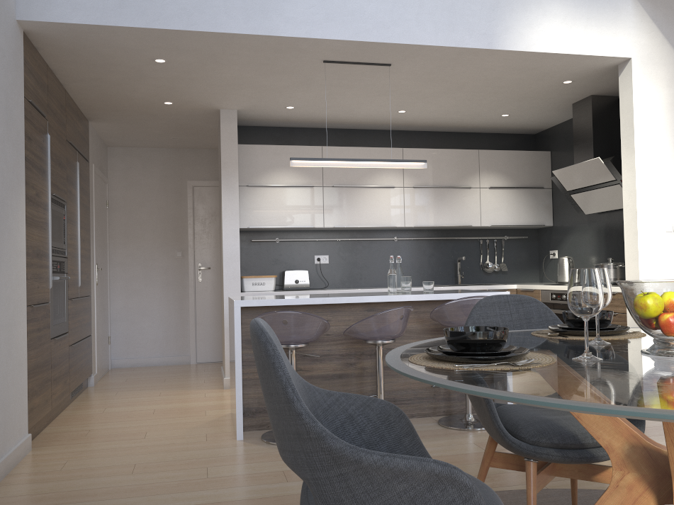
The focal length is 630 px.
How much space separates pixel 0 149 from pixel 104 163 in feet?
12.2

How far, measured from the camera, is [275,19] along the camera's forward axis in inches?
156

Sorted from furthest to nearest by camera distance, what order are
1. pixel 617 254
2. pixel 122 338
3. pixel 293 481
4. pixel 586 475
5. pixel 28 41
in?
1. pixel 122 338
2. pixel 617 254
3. pixel 28 41
4. pixel 293 481
5. pixel 586 475

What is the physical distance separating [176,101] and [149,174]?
80.7 inches

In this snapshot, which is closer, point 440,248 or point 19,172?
point 19,172

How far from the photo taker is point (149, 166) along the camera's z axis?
7.25 meters

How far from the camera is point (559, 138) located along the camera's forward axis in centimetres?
649

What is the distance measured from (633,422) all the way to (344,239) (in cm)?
441

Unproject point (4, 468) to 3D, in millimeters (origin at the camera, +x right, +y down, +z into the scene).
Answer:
(-1693, 1102, 3215)

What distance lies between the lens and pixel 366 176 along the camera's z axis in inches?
245

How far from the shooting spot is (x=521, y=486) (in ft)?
9.36

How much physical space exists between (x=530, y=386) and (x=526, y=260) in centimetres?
597

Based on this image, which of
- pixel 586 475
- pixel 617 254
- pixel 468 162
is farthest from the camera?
pixel 468 162

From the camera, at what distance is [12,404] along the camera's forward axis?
3.42 meters

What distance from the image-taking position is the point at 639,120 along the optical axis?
4.49 metres

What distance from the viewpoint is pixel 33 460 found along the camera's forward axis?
350 centimetres

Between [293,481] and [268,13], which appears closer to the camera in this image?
[293,481]

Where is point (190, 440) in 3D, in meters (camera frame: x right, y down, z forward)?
(-0.89, 1.15, 3.83)

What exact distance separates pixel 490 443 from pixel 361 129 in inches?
184

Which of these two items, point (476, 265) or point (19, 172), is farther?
point (476, 265)

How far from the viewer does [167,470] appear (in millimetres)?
3249

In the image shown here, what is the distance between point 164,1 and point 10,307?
6.54 ft

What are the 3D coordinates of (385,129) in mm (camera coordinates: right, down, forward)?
(504, -1289, 6579)
